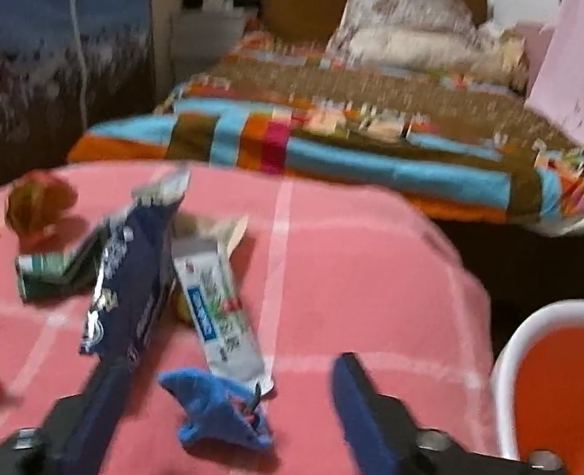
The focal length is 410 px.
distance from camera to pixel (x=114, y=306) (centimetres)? 14.5 cm
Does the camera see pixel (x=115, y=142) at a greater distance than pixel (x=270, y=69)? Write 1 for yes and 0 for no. 0
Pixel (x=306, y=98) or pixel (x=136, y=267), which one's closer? pixel (x=136, y=267)
